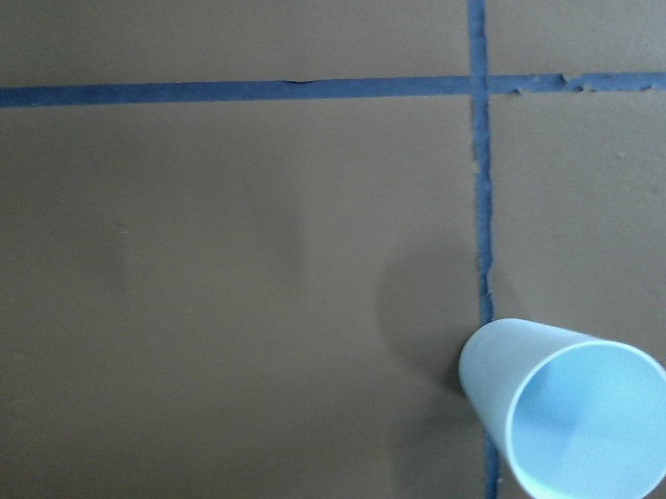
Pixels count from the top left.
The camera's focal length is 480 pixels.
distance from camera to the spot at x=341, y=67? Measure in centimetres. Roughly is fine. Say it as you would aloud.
twenty-six centimetres
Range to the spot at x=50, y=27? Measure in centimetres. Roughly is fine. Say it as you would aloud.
twenty-four centimetres
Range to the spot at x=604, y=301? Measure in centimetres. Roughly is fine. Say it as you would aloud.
twenty-eight centimetres
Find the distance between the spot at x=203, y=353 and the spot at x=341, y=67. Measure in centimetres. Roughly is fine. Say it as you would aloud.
seventeen centimetres
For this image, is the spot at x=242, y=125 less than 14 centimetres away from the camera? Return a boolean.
false
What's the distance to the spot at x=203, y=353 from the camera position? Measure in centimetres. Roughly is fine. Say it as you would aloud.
twenty-seven centimetres
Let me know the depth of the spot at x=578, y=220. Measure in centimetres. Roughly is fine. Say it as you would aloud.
twenty-eight centimetres
